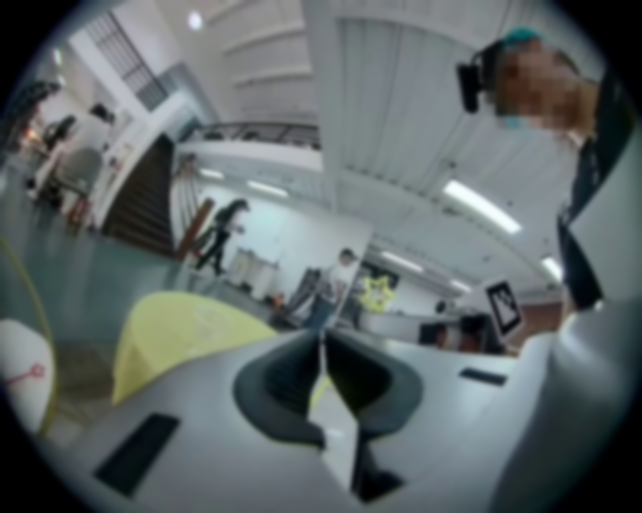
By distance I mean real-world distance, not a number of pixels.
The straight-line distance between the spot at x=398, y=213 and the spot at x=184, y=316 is 3.06 meters.
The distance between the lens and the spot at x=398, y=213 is 2.56 meters.
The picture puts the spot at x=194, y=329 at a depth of 0.36 meters.
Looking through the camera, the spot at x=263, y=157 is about 2.39 meters away.
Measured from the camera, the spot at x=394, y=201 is 2.33 meters away.
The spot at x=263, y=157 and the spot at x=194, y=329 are 2.95 meters apart.
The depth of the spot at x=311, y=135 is 2.68 meters.
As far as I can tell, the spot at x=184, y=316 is 0.39 meters from the camera.
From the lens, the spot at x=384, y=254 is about 3.56 meters away.
